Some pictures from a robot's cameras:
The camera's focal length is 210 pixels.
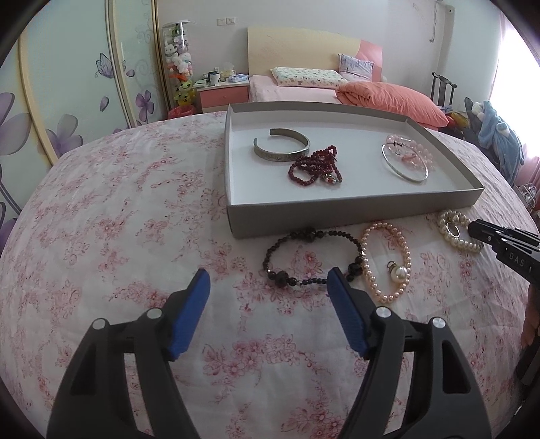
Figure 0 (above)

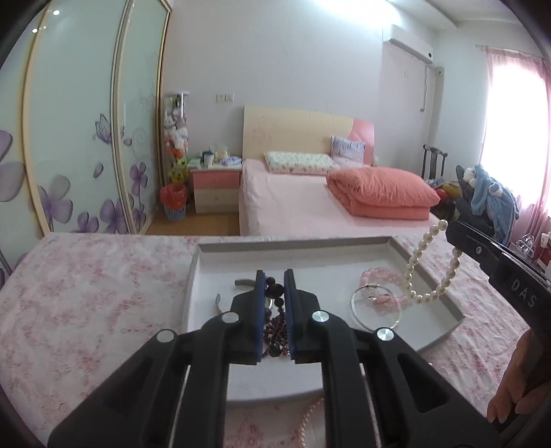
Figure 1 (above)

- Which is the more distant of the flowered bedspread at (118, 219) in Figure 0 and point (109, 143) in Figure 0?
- point (109, 143) in Figure 0
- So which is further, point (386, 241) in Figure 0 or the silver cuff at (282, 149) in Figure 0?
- the silver cuff at (282, 149) in Figure 0
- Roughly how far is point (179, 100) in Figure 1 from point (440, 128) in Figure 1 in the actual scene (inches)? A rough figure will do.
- 127 in
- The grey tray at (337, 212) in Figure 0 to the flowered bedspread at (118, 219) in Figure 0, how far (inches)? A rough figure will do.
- 8 in
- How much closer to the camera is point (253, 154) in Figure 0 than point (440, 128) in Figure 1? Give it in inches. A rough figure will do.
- 71 in
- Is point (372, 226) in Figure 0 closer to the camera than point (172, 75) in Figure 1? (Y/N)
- Y
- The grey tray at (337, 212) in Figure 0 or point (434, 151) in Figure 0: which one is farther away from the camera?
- point (434, 151) in Figure 0
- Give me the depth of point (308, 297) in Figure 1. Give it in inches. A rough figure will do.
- 4 in
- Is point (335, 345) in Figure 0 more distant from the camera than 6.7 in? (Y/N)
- N
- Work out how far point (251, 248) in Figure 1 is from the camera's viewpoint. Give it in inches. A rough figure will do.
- 12 in
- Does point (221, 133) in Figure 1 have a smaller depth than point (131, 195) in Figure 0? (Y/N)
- N
